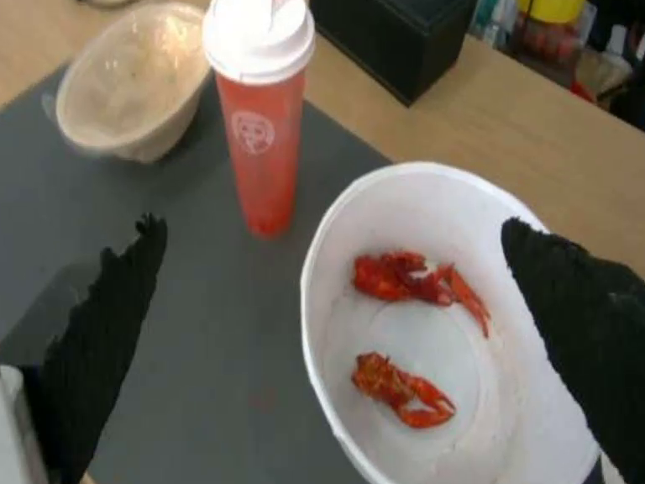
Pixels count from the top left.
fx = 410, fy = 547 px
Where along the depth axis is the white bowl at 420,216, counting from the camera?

41.9 centimeters.

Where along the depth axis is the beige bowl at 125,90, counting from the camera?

49.1 centimeters.

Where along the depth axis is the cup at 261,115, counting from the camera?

33.1 centimeters.

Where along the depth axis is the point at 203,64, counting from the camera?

48.4 centimeters.

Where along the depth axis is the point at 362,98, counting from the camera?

57.2 centimeters.

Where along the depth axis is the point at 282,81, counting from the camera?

31.4 centimeters.

